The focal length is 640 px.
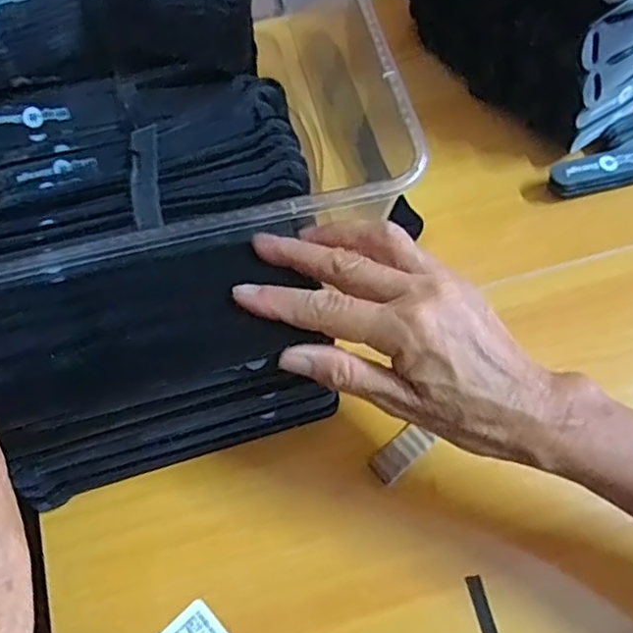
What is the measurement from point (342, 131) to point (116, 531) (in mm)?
345

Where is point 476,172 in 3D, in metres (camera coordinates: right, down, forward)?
(0.121, -0.110, 0.494)

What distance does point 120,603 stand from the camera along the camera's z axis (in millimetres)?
377

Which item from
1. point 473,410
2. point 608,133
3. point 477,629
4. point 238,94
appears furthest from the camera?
point 608,133

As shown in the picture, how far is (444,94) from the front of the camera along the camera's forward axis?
0.522 m

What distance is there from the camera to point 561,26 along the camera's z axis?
1.397 feet

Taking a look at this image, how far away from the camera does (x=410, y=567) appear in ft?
1.250

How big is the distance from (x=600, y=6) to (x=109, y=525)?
437 mm

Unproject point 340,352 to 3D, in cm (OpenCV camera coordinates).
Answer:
(1.1, 1.7, 30.4)

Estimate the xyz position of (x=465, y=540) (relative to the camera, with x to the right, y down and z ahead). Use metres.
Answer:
(0.089, 0.134, 0.387)

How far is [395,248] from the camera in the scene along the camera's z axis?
31.4 centimetres

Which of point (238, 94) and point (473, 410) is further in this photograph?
point (238, 94)

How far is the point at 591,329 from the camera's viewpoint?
0.459 m

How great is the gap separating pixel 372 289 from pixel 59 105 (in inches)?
10.82

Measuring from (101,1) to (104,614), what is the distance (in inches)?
14.48

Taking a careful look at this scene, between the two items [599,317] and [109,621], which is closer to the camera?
[109,621]

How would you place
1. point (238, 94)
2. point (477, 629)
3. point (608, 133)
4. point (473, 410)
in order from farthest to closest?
point (608, 133) > point (238, 94) > point (477, 629) > point (473, 410)

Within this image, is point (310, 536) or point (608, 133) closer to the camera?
point (310, 536)

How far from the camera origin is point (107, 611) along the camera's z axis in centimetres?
37.5

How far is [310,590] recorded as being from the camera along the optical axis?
374mm

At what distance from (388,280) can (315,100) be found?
26.0 cm

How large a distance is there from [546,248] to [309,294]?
10.32 inches

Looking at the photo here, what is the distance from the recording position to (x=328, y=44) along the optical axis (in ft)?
1.766
